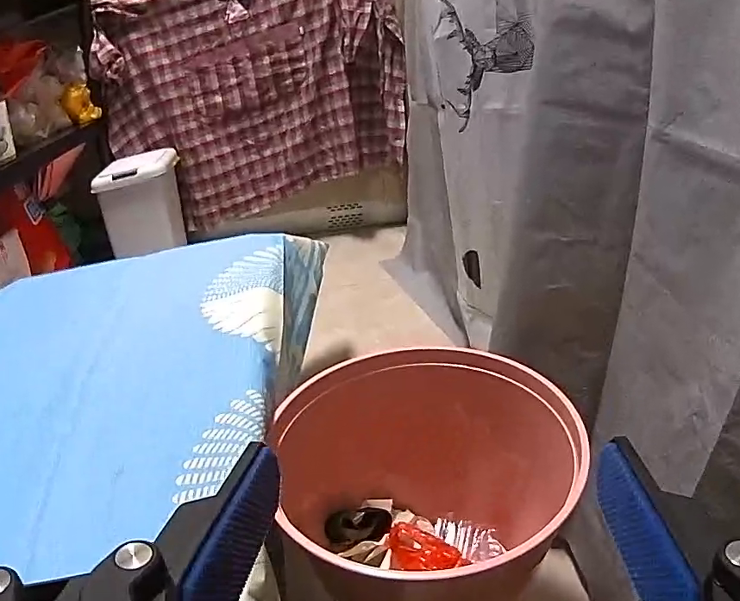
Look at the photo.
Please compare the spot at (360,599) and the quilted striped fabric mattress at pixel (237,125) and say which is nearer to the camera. I'd need a view that shows the quilted striped fabric mattress, and this one doesn't.
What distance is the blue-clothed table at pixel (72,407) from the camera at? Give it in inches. 15.8 in.
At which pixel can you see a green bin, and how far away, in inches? I can't find the green bin in this picture.
